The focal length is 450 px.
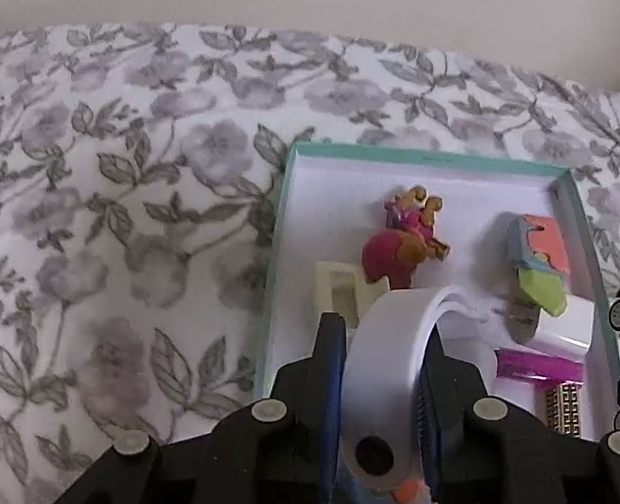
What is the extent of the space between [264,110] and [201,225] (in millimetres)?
130

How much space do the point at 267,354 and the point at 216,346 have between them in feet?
0.136

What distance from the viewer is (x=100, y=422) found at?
25.5 centimetres

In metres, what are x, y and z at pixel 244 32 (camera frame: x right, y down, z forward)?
(-0.082, -0.247, 0.462)

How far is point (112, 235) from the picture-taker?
327 mm

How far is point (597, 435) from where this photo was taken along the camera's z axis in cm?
23.5

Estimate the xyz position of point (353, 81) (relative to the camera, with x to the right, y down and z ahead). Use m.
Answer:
(0.040, -0.167, 0.414)

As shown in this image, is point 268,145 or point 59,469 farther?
point 268,145

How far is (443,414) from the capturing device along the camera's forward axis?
3.13 inches

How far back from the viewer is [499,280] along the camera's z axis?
0.299 m

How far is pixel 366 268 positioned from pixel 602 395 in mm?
187

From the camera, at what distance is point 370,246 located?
27.9 cm

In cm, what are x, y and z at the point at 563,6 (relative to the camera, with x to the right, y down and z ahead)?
(27.5, -27.1, 38.0)

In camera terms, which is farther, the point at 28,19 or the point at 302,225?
the point at 28,19

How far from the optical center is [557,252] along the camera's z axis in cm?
26.5

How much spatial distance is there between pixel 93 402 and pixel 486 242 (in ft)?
0.992

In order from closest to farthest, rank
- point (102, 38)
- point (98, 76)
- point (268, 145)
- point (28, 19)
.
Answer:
point (268, 145) → point (98, 76) → point (102, 38) → point (28, 19)

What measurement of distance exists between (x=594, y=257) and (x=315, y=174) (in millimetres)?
224

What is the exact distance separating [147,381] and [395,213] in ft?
0.660

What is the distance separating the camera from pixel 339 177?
1.141ft

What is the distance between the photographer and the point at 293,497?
71mm

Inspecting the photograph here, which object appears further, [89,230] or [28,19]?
[28,19]

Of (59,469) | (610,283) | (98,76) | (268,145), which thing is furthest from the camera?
(98,76)
